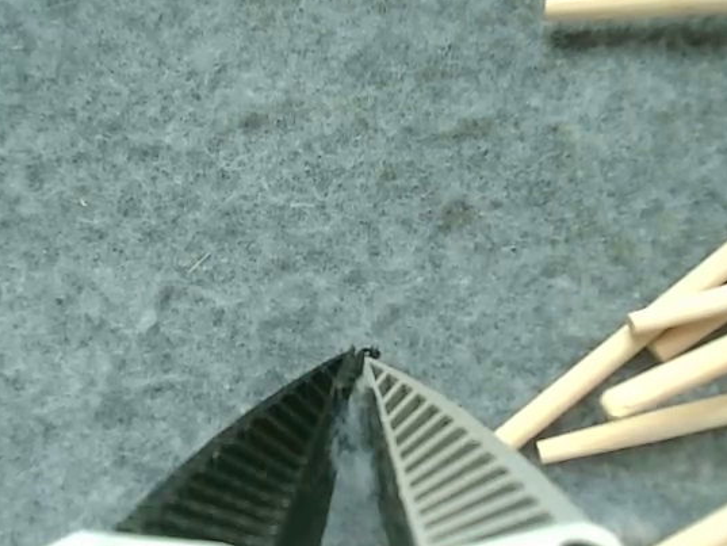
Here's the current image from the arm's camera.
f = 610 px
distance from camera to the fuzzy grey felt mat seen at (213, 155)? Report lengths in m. Roughly 0.140 m.
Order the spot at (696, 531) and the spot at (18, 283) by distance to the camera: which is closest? The spot at (696, 531).
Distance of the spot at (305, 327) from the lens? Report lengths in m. Roughly 0.134 m.
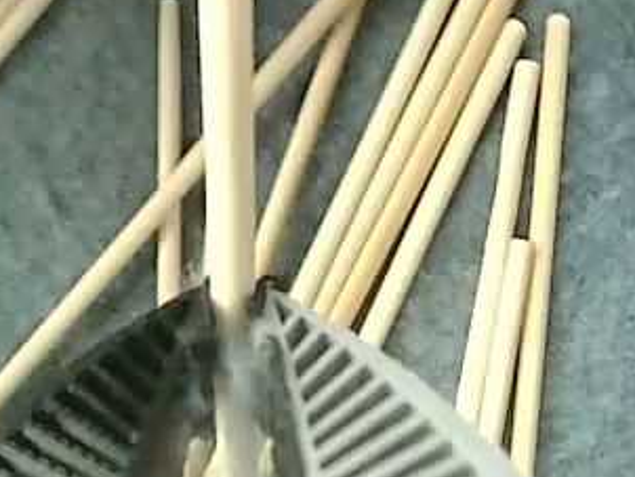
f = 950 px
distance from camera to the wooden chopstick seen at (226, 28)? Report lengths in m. Roughly 0.126 m.
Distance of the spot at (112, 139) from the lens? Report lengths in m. Roughly 0.234 m.
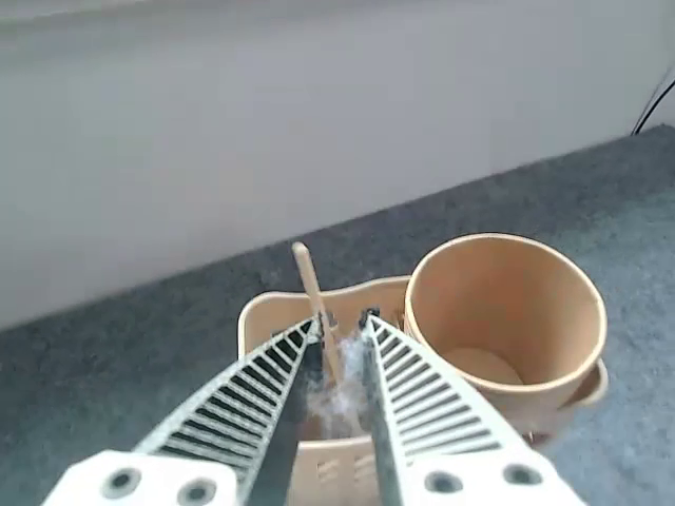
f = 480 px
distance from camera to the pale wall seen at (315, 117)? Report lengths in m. Roughly 0.394 m.
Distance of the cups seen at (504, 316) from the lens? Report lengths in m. Roughly 0.232 m.
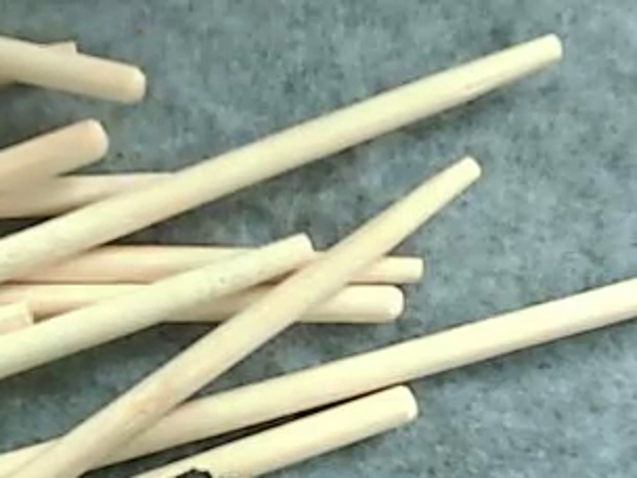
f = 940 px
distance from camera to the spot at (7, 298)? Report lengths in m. Roughly 0.133 m.
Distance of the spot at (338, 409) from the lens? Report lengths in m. Roughly 0.139 m.
